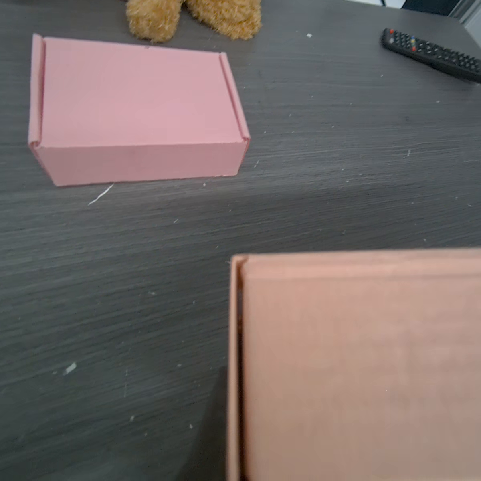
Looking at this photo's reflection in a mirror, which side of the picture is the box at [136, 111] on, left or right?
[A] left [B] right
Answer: B
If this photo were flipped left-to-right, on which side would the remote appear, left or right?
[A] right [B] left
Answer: B
